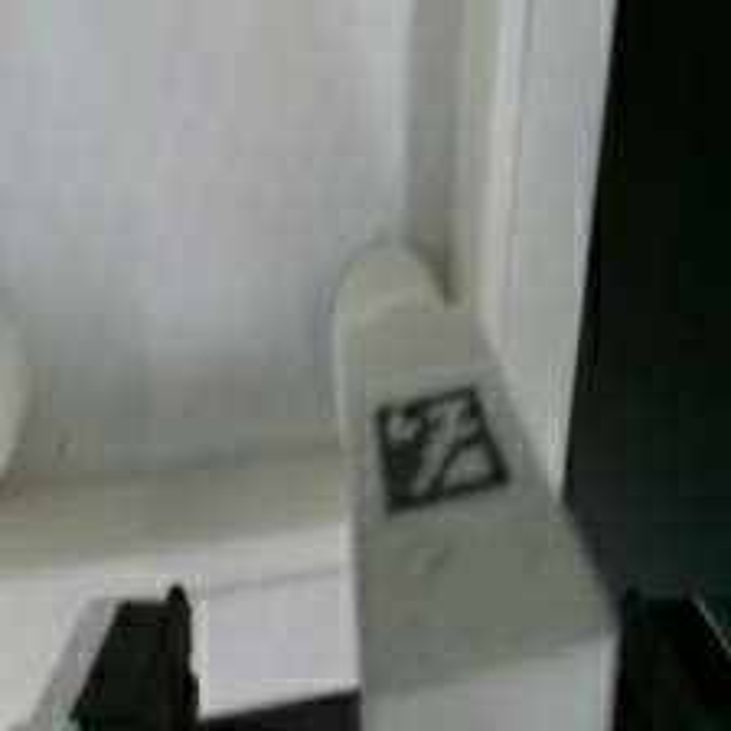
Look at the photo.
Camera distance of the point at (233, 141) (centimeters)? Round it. ~14 cm.
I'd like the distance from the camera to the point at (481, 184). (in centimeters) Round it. ~13 cm.
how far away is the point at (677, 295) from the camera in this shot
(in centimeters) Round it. ~17 cm.
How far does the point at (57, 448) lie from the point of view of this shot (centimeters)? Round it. ~14 cm.
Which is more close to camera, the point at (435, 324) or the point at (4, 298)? The point at (435, 324).
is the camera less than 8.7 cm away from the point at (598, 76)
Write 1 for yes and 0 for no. 0
